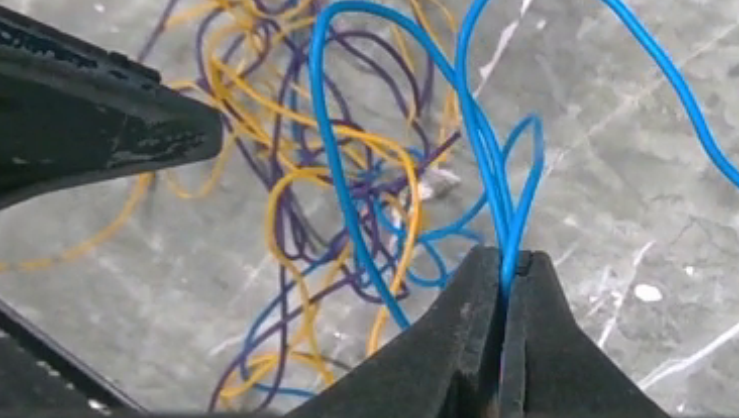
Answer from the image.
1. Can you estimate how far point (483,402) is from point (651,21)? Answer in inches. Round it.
9 inches.
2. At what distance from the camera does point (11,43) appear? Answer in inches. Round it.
5 inches.
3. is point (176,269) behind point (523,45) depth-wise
Yes.
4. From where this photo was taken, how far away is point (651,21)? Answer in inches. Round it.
11 inches.
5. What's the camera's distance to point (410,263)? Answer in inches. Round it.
12 inches.
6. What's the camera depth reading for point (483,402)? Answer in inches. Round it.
3 inches.
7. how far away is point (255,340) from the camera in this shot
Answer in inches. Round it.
13 inches.
